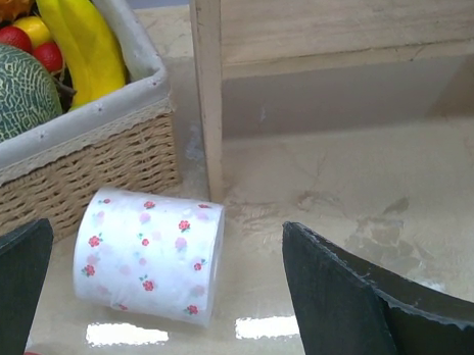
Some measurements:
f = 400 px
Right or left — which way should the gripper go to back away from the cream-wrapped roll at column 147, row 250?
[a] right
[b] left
[a] right
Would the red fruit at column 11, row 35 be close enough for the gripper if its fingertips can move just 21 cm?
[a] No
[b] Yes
[a] No
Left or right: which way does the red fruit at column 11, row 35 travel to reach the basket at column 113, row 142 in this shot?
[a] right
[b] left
[a] right
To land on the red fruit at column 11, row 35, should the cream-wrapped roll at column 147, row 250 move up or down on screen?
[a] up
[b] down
[a] up
